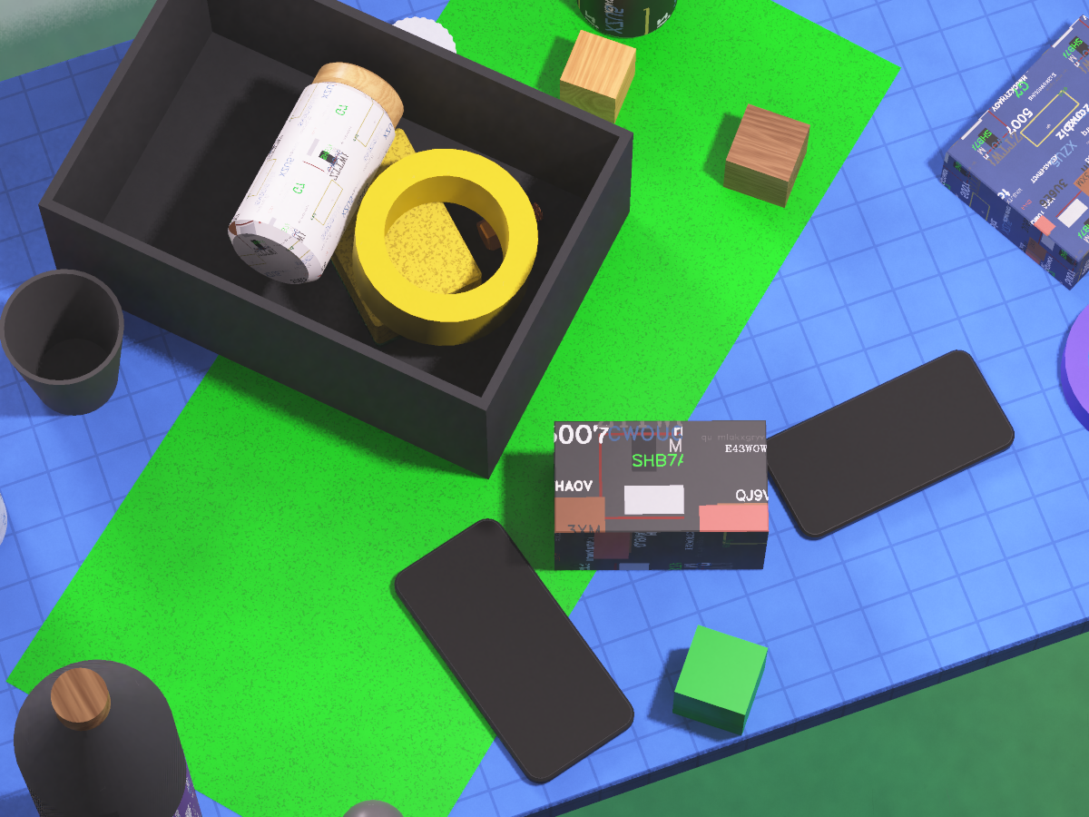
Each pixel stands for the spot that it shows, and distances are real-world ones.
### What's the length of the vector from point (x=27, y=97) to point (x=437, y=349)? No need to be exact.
1 ft

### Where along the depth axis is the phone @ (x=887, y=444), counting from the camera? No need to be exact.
8 ft

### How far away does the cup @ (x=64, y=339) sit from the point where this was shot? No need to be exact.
9 ft

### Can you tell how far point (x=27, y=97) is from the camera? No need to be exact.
9 ft

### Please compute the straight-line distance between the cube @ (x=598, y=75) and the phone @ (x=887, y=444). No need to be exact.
1 ft

